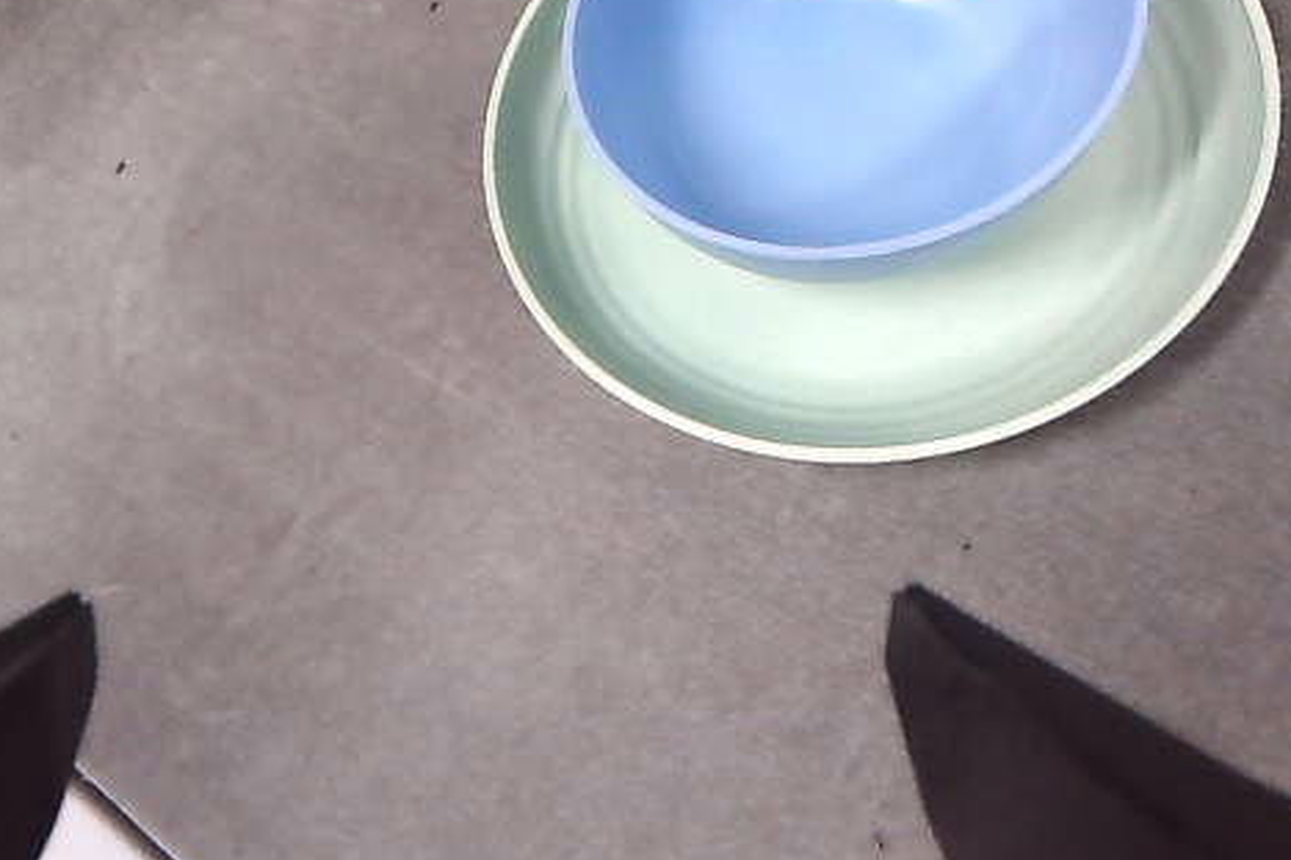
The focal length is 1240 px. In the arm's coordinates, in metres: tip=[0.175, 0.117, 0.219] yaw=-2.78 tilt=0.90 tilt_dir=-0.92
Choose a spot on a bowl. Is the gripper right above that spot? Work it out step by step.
Bowl: pixel (858, 15)
Where the gripper would land: (776, 837)
Gap right in the image ≈ 0.046 m
Gap up in the image ≈ 0.222 m
Image right, in the arm's axes = (cos(yaw), sin(yaw)) = (cos(-2.78), sin(-2.78)) = (-0.935, -0.354)
Image up, in the arm's axes = (-sin(yaw), cos(yaw)) = (0.354, -0.935)
Move = gap right × image right + gap up × image up = 0.046 × (-0.935, -0.354) + 0.222 × (0.354, -0.935) = (0.036, -0.224) m
Goal = tip + move = (0.175, 0.117) + (0.036, -0.224) = (0.211, -0.107) m
Length of the move = √(0.036² + (-0.224)²) = 0.227 m
Lined up (within 0.02 m)? 0.227 ≥ 0.02, so no
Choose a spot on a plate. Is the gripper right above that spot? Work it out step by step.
Plate: pixel (913, 349)
Where the gripper would land: (776, 837)
Gap right in the image ≈ 0.047 m
Gap up in the image ≈ 0.115 m
Image right, in the arm's axes = (cos(yaw), sin(yaw)) = (cos(-2.78), sin(-2.78)) = (-0.935, -0.354)
Image up, in the arm's axes = (-sin(yaw), cos(yaw)) = (0.354, -0.935)
Move = gap right × image right + gap up × image up = 0.047 × (-0.935, -0.354) + 0.115 × (0.354, -0.935) = (-0.003, -0.124) m
Goal = tip + move = (0.175, 0.117) + (-0.003, -0.124) = (0.172, -0.007) m
Length of the move = √((-0.003)² + (-0.124)²) = 0.124 m
Lined up (within 0.02 m)? 0.124 ≥ 0.02, so no
